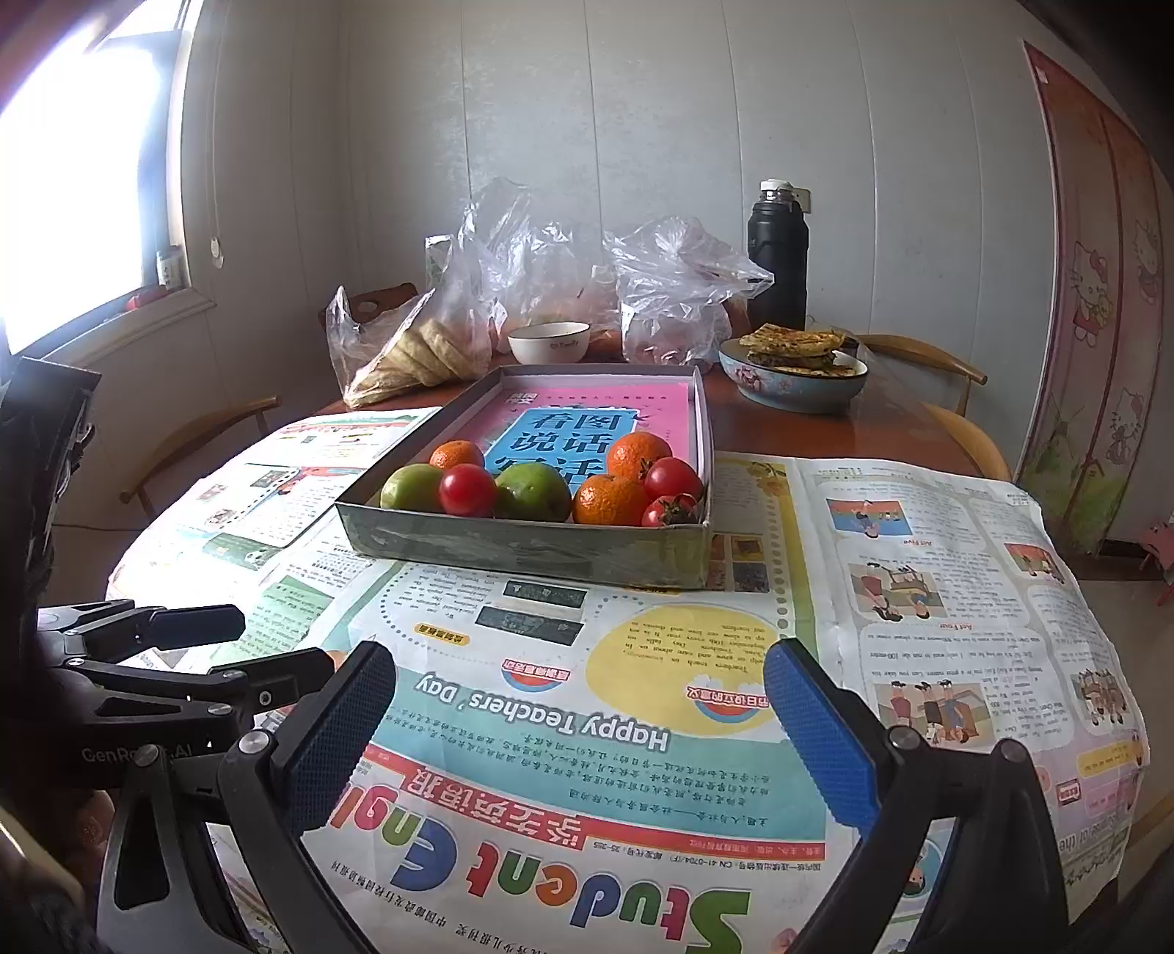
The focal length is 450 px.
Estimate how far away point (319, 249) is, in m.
1.091
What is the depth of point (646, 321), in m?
0.528
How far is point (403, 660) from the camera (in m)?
0.198
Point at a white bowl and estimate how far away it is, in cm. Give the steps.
Pixel: (549, 342)
Opposite edges: (509, 346), (588, 341)
Size in pixels = sqrt((588 - 509)**2 + (346 - 341)**2) = 79 px
True size ~ 10.5 cm
Depth = focal length * true size / size in pixels = 450 * 10.5 / 79 = 59.8 cm
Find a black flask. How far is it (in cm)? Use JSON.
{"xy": [776, 254], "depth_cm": 56.5}
